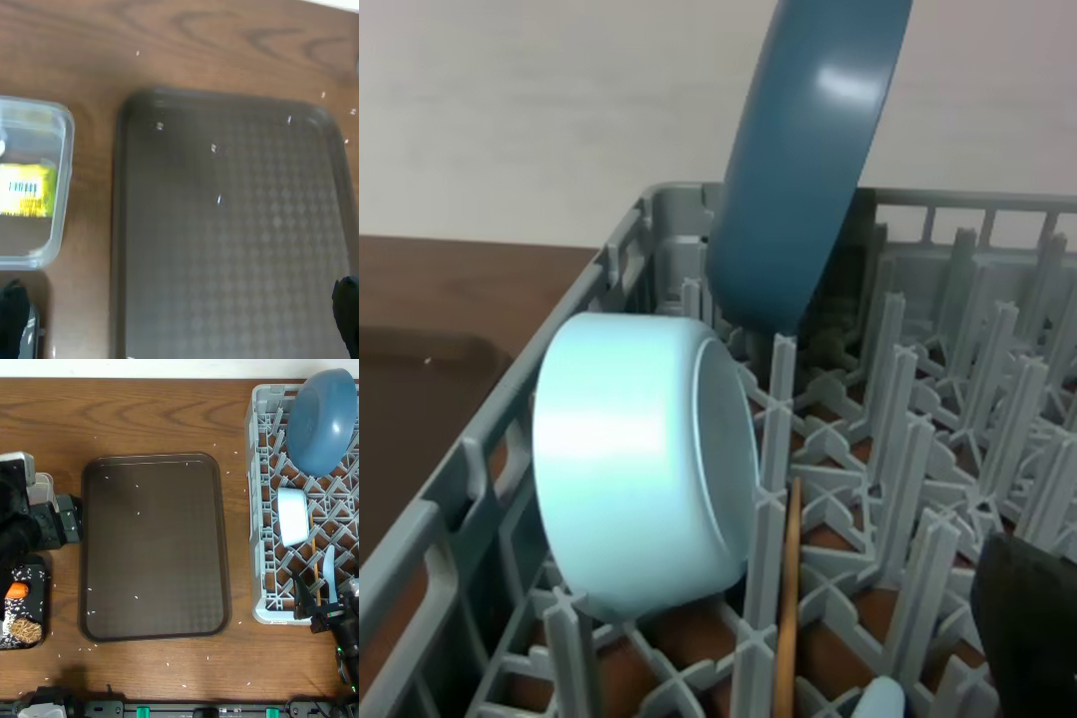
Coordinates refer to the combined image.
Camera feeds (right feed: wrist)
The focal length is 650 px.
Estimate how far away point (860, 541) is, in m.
0.29
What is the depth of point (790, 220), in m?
0.27
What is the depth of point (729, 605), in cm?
27.2
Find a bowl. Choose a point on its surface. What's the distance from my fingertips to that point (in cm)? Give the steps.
Where the fingertips would meet: at (643, 593), depth ≈ 9.5 cm
Bowl: at (640, 459), depth ≈ 20.1 cm
Forward = object depth − fingertip depth = 20.1 − 9.5 = 10.6 cm
Right of the fingertips ≈ -0.1 cm
Down from the fingertips ≈ -0.3 cm
Straight-line distance = √(forward² + right² + down²) = √(10.6² + (-0.1)² + (-0.3)²) = 10.6 cm
